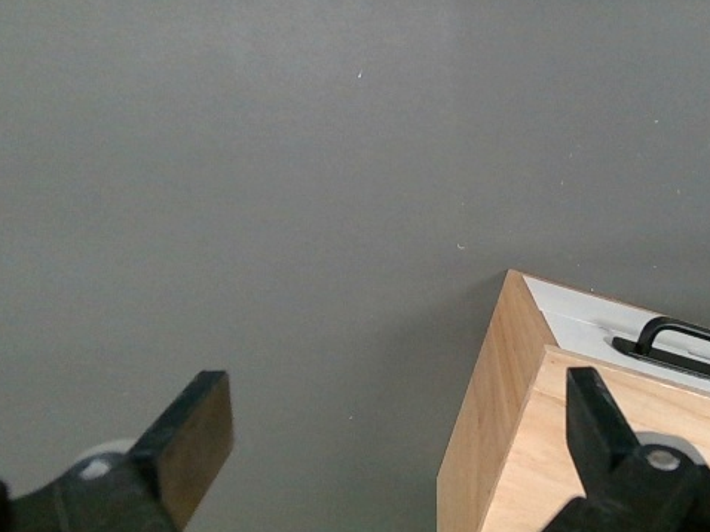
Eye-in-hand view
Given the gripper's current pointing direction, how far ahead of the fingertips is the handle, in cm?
28.5 cm
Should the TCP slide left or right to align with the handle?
right
